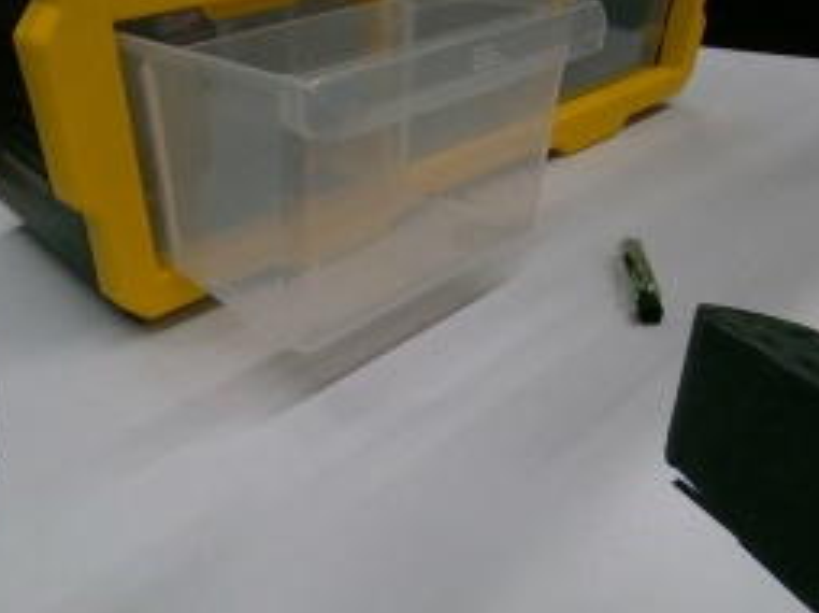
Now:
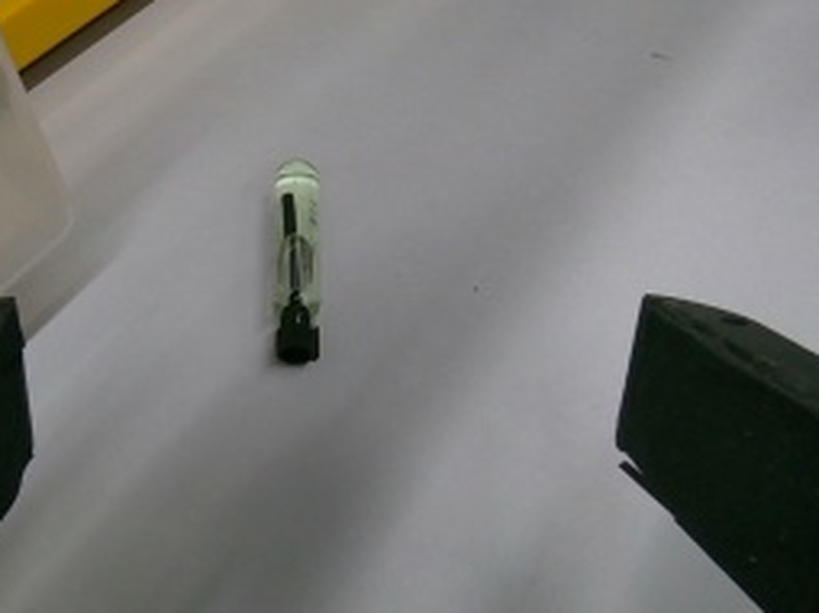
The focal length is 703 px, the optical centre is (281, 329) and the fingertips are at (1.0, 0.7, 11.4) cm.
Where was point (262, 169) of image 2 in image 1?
[602, 249]
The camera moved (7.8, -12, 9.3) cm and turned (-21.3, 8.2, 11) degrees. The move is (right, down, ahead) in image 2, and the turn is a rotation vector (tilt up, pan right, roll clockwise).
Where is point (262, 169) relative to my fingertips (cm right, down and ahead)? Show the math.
In image 1: (602, 249)
Lens distortion: small
Corrected for the turn = (602, 249) rotated by (21.3, -8.2, -11) degrees = (472, -86)
Disparity in y = -86 - 169 = -255 px
Pixels from centre = -86 - 329 = -415 px
Depth = (focal length × move down - pixels from centre × move ahead) / disparity = (703 × (-12) - (-415) × 9.3) / (-255) = (-8436 - (-3859.5)) / (-255) = -4576.5 / (-255) = 17.9 cm
Right of the camera = (x - centre x) × depth / focal length = (262 - 281) × 17.9 / 703 = -0.5 cm
Down from the camera = (y - centre y) × depth / focal length = (169 - 329) × 17.9 / 703 = -4.1 cm
From the fingertips = (right, down, depth) - fingertips = (-0.5, -4.1, 17.9) - (1.0, 0.7, 11.4) = (-1.5, -4.8, 6.5) cm
Would the fingertips close on that exact spot? no
